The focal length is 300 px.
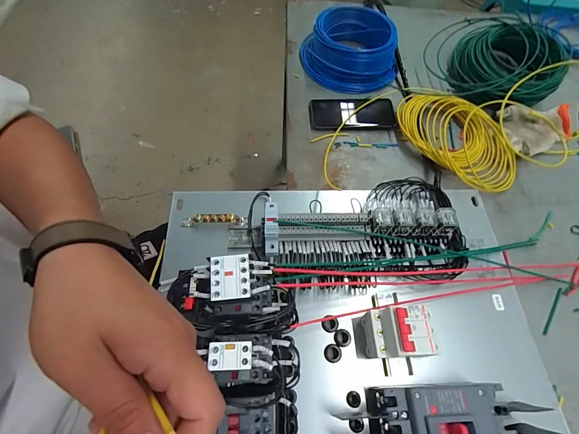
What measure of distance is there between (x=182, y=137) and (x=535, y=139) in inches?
46.67

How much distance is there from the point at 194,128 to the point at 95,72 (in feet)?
1.735

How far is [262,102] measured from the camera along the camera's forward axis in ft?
4.598

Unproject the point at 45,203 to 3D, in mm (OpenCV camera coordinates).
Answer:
(-208, -11, 256)

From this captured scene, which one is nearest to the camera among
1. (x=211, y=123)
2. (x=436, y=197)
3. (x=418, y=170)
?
(x=436, y=197)

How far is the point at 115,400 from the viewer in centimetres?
15.6

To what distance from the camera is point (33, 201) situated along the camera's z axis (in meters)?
0.257

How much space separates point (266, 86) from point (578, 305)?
1.379m

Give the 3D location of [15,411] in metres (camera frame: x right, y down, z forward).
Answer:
(-0.276, 0.195, 0.302)

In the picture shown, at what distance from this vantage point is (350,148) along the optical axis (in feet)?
1.819

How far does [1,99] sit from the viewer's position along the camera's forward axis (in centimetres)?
27.8

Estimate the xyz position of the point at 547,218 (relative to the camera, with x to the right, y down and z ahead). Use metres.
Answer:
(0.442, 0.002, 0.515)

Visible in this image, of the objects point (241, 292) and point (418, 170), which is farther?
point (418, 170)

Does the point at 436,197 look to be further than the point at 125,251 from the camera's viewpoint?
Yes

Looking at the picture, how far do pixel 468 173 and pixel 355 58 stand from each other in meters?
0.305

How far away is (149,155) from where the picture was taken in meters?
1.217

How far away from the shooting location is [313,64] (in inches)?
24.17

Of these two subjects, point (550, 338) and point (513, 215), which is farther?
point (513, 215)

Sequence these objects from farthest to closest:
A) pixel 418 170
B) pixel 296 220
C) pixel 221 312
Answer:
pixel 418 170 > pixel 296 220 > pixel 221 312

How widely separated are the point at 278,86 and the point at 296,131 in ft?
3.277

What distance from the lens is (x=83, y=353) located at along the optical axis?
157 millimetres

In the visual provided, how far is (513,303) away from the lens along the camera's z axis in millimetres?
429

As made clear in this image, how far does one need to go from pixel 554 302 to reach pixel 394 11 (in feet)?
2.440
